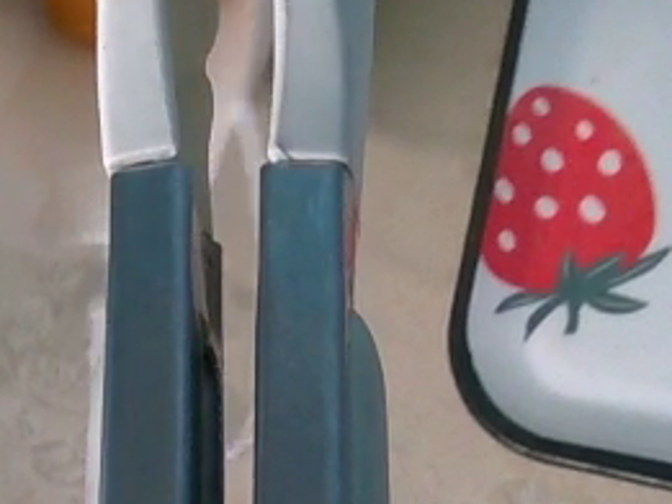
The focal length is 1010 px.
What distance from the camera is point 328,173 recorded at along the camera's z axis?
0.087m

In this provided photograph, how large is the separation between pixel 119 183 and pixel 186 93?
11 mm

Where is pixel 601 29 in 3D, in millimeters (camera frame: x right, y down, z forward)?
(90, -75, 371)

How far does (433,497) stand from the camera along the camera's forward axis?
37.0 cm

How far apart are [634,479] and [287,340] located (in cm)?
27.9

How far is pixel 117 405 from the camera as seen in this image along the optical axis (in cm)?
8.2

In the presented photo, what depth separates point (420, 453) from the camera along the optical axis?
376mm

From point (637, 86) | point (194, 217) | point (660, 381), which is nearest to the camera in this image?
point (194, 217)

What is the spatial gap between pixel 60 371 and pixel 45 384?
0.013 metres

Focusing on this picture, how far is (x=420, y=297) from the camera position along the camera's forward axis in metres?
0.390

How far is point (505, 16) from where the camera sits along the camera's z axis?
1.297ft

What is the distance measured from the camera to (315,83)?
90 mm

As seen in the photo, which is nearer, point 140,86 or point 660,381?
point 140,86

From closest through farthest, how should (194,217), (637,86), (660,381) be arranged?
(194,217), (660,381), (637,86)

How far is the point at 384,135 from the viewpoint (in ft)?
1.359

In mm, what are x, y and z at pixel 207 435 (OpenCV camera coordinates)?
(-11, 15, 83)

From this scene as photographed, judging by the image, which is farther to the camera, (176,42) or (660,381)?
(660,381)

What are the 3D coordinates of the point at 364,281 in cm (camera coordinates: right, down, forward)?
(1.0, 1.2, 40.6)

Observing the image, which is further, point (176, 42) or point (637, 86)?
point (637, 86)

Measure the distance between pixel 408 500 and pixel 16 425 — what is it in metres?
0.229

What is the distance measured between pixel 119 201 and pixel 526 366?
0.287 metres

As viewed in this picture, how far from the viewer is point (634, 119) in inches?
14.10

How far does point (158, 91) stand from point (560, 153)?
0.293 metres
